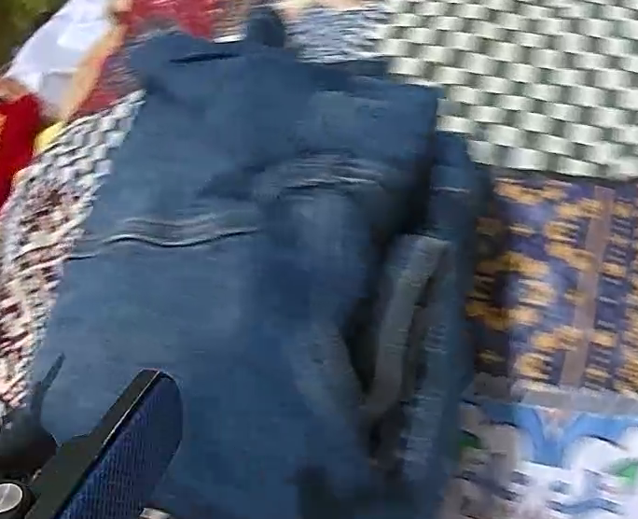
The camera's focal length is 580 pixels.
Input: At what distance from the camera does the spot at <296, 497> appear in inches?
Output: 7.8
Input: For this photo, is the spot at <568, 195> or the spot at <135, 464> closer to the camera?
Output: spot at <135, 464>
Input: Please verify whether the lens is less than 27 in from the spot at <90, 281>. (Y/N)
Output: Y
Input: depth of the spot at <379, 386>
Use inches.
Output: 8.5
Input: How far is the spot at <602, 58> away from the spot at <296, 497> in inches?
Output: 12.1
